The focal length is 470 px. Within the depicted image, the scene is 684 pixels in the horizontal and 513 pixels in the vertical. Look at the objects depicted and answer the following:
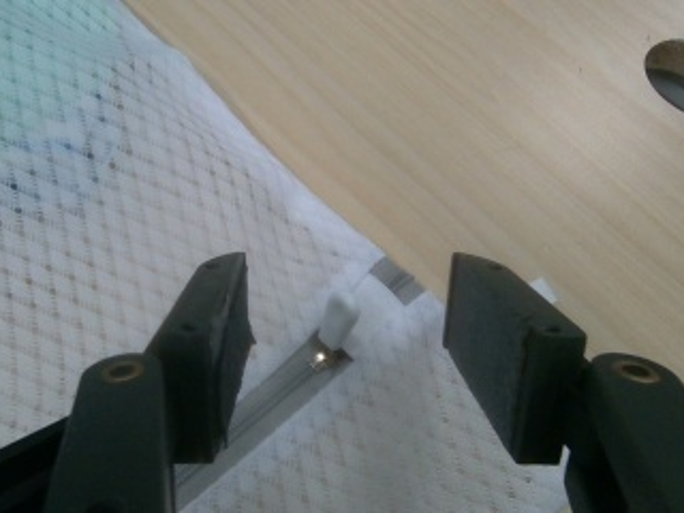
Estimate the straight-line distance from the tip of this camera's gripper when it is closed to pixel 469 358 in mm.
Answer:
34

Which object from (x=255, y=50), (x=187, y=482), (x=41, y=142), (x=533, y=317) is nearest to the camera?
(x=533, y=317)

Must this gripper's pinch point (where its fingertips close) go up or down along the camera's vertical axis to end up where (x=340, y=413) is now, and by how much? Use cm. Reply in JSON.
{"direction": "down", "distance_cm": 4.2}

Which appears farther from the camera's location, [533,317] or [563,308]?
[563,308]

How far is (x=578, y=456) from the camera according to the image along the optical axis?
0.071m

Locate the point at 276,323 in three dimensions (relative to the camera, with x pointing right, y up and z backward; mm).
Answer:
(-22, -22, -151)

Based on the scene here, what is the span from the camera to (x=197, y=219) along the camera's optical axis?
16.2cm

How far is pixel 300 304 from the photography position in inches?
6.10

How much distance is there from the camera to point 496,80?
212 mm

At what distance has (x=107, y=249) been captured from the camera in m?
0.153

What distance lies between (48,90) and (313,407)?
0.150 m

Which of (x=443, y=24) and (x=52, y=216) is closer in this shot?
(x=52, y=216)

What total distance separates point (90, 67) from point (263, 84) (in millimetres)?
68

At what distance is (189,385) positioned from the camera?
0.071 meters

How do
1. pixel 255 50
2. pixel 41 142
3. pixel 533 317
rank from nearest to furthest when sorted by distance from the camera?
pixel 533 317, pixel 41 142, pixel 255 50

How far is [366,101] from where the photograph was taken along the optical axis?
0.198 meters

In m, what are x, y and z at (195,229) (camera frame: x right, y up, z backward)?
(-0.052, 0.009, -0.160)

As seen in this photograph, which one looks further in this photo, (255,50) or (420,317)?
(255,50)

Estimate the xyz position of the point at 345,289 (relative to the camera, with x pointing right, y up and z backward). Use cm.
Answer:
(0.1, -1.1, -15.7)

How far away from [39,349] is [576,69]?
0.805ft

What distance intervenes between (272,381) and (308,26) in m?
0.159

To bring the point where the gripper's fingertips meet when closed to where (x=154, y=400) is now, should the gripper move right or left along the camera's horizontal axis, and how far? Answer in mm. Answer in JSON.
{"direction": "left", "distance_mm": 25}

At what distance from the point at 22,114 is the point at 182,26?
8.0cm

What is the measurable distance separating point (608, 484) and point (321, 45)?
195 mm

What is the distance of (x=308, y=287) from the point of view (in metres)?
0.158

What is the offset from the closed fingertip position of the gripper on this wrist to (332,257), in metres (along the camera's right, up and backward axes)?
(-0.003, 0.006, -0.050)

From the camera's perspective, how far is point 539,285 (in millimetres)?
172
